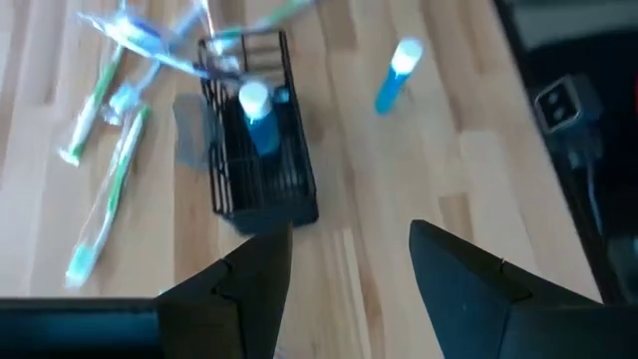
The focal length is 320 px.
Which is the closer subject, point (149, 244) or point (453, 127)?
point (149, 244)

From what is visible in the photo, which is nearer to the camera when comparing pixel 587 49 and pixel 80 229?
pixel 80 229

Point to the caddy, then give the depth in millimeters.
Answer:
(257, 150), 324 millimeters

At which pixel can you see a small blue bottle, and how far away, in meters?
(257, 112), 0.256 meters

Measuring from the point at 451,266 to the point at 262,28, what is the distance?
403 millimetres

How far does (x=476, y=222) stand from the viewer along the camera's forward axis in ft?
1.082

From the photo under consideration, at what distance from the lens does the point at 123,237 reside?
318 millimetres

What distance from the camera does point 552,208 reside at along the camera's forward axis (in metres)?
0.336

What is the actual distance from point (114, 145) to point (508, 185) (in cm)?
42.9

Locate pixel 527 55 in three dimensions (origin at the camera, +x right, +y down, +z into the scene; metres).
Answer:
(0.258, -0.158, 0.398)

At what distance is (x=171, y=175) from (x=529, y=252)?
0.376m

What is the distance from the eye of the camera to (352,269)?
0.313 metres

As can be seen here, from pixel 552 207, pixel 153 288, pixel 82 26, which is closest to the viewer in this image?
pixel 153 288

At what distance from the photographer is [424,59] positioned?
0.394 m

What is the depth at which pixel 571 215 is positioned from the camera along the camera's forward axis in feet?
1.094

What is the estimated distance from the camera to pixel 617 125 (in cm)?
36.8

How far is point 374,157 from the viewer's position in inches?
13.83

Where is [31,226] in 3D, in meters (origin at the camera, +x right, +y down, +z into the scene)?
(-0.290, 0.045, 0.319)
